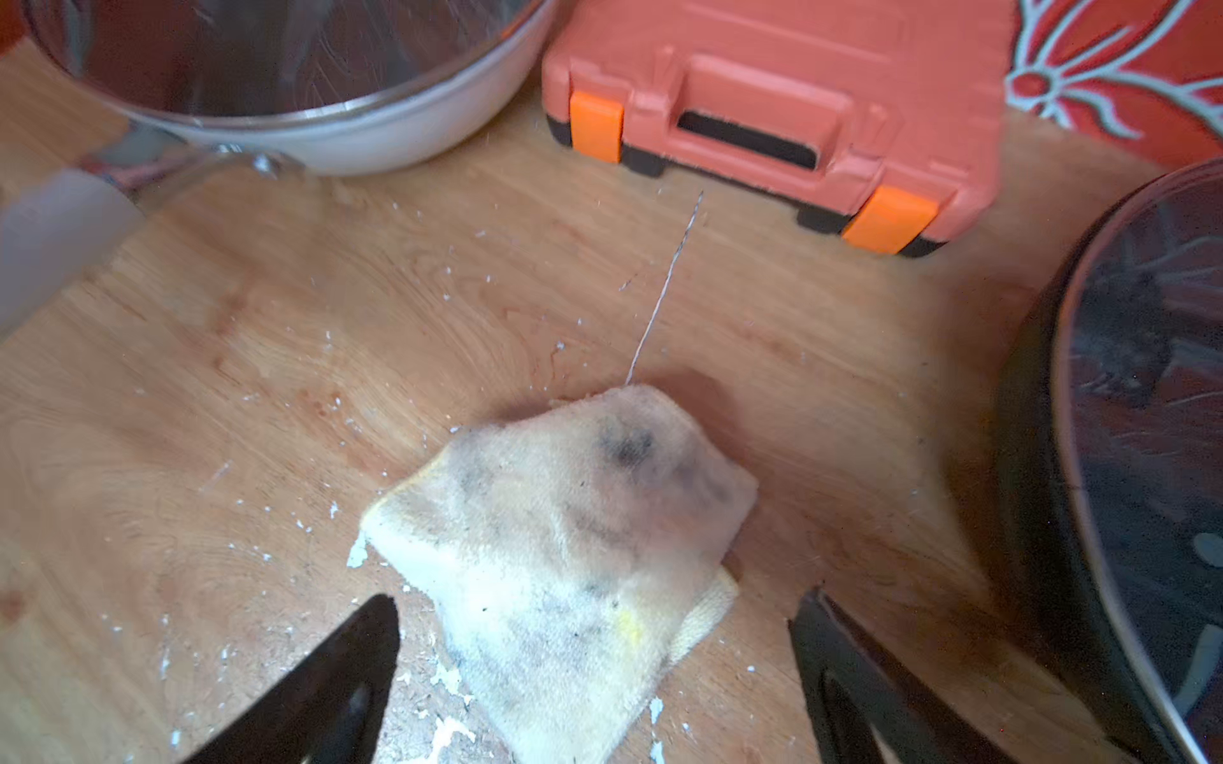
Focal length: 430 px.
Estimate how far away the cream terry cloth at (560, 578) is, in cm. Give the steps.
Actual size ~ 15.5 cm
Edge pixels: (450, 653), (733, 462)
Size in the image = sqrt((733 - 450)**2 + (653 - 462)**2) = 341 px
Distance from the camera = focal length * actual size / size in the image = 430 * 15.5 / 341 = 19.5 cm
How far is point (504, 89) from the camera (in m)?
0.265
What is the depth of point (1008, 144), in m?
0.311
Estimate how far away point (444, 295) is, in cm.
27.2
